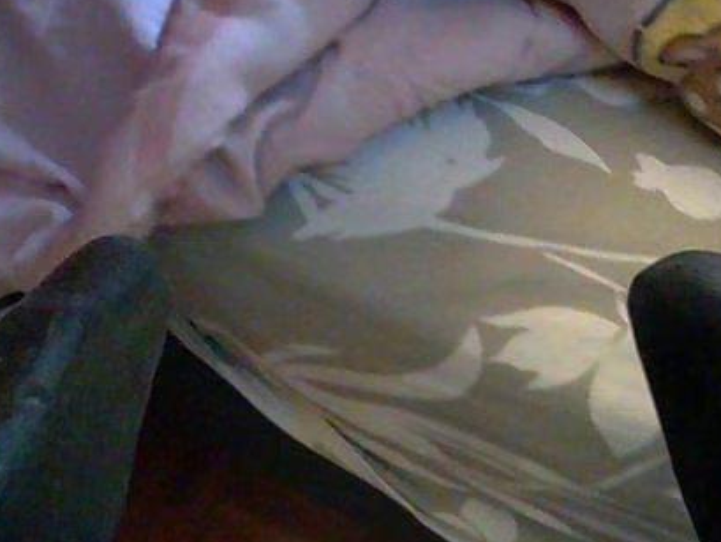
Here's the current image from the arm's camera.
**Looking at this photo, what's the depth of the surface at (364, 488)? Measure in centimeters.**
43.3 cm.

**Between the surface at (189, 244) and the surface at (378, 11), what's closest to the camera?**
The surface at (378, 11).

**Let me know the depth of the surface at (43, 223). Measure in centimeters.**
27.7 cm.

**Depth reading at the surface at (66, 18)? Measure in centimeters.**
27.7 cm.

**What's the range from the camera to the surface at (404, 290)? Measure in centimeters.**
28.0 cm.

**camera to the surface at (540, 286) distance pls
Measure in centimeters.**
26.9 cm.

